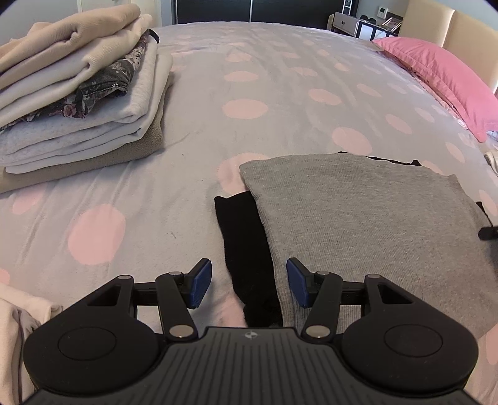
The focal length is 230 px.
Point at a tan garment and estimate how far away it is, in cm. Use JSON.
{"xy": [151, 142], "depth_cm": 25.0}
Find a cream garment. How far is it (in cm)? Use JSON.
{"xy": [101, 52], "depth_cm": 15.0}
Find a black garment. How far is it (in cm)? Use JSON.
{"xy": [248, 258], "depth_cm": 19.4}
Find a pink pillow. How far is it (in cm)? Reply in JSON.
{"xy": [417, 58], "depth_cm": 66.6}
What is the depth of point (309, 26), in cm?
168.1
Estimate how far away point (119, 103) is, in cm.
19.8
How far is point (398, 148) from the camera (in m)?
0.337
